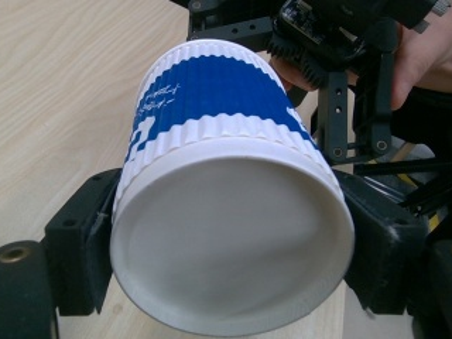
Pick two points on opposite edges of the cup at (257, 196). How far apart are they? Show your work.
Actual size ~ 5.4 cm
Edges: (124, 170), (349, 215)
Size in pixels = sqrt((349 - 124)**2 + (215 - 170)**2) = 229 px
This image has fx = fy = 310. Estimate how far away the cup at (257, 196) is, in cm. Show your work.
Depth = focal length * actual size / size in pixels = 310 * 5.4 / 229 = 7.3 cm
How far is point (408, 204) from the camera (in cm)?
126.1
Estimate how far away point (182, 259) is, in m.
0.075
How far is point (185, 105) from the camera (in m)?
0.079
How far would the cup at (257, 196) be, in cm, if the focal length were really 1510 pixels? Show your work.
Depth = focal length * actual size / size in pixels = 1510 * 5.4 / 229 = 35.6 cm
